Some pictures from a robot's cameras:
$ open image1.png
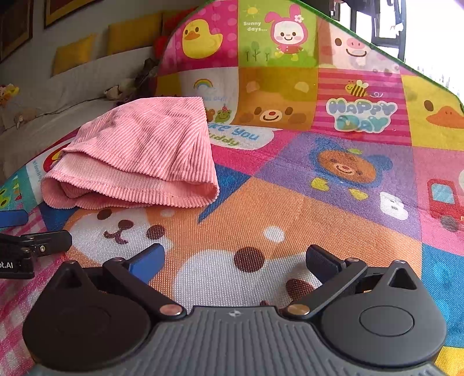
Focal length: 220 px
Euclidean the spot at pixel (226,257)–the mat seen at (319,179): 14.5 cm
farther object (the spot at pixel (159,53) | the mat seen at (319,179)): the spot at pixel (159,53)
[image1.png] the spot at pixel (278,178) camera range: 23.8 cm
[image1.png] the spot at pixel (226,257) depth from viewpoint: 15.6 cm
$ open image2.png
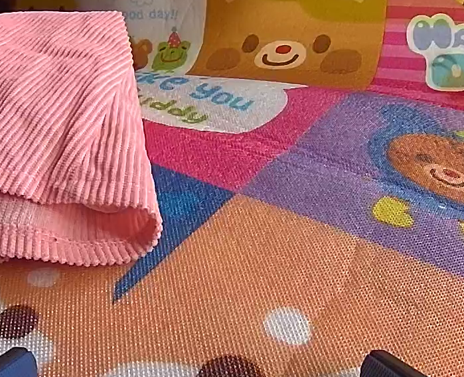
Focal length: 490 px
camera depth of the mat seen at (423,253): 20.7 cm
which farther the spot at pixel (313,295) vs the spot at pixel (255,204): the spot at pixel (255,204)
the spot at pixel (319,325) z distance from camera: 17.3 cm
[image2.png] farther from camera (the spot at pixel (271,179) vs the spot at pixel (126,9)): the spot at pixel (126,9)
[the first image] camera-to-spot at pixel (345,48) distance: 36.3 cm
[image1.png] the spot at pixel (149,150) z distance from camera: 20.3 cm
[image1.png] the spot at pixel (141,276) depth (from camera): 10.2 cm
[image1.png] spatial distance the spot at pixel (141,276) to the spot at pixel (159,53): 118.5 cm
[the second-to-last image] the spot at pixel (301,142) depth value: 31.5 cm
